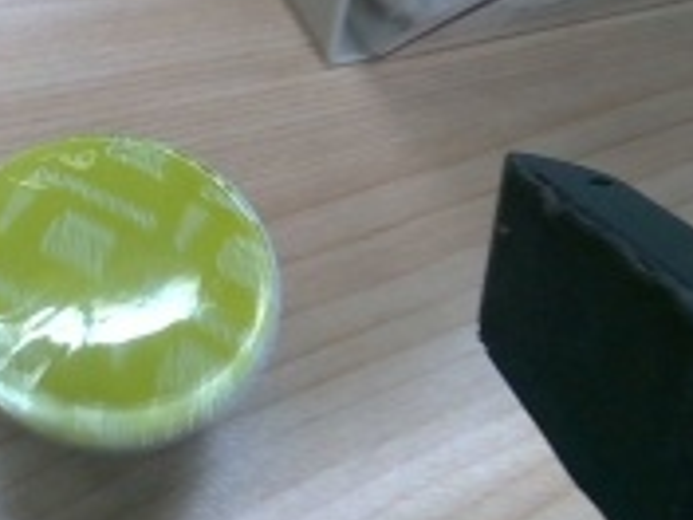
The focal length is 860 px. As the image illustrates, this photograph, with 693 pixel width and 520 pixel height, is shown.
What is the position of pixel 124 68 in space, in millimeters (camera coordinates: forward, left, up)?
(198, 53, 46)

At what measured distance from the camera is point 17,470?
14.3 cm

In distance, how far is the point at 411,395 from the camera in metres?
0.18

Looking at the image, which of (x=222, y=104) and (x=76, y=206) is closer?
(x=76, y=206)

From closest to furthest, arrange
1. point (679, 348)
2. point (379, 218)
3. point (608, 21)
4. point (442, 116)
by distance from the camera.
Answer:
point (679, 348) → point (379, 218) → point (442, 116) → point (608, 21)

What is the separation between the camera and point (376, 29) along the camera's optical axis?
0.21 m

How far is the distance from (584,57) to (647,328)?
180 millimetres

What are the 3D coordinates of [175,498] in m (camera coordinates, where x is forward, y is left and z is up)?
(0.151, 0.030, -0.042)

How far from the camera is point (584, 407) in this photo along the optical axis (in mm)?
95

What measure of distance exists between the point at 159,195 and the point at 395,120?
0.300 ft

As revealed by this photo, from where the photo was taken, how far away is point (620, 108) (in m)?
0.24

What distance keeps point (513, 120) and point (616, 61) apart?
4.4 cm

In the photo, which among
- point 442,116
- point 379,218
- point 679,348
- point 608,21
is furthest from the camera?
point 608,21

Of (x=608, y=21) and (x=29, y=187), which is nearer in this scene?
(x=29, y=187)

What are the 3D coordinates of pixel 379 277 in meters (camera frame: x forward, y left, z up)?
(0.190, -0.006, -0.004)

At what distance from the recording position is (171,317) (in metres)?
0.13

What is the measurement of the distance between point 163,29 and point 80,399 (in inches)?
4.76

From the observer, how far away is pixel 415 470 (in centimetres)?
16.9

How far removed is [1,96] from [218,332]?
9.3 centimetres

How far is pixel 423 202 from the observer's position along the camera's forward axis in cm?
20.5

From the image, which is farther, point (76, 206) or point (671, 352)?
point (76, 206)

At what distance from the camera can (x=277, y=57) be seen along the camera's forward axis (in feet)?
0.71
